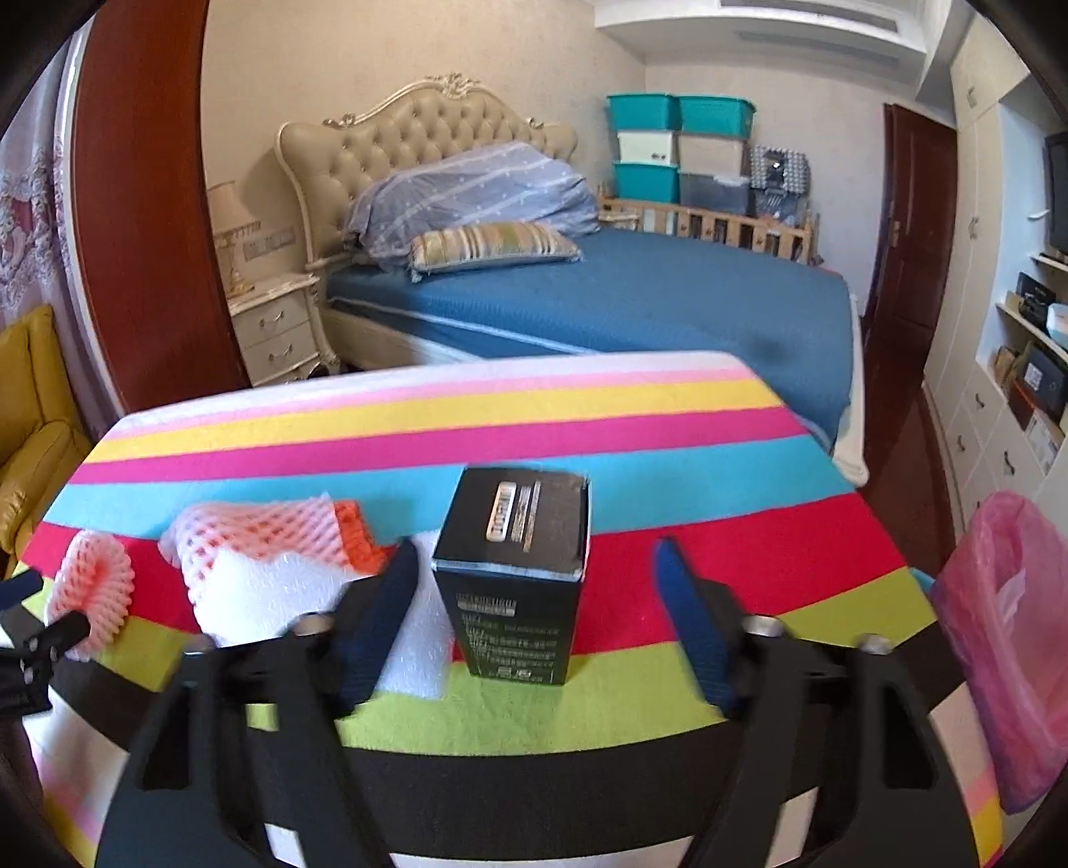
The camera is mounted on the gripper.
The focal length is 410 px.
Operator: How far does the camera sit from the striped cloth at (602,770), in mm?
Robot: 116 millimetres
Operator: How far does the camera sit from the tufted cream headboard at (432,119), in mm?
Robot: 1654 millimetres
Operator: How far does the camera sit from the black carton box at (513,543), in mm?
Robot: 103 millimetres
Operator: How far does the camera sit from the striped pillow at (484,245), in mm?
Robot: 1221 millimetres
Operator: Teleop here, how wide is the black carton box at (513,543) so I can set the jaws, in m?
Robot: 0.038 metres
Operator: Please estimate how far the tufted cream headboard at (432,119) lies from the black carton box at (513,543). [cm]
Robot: 240.5 centimetres
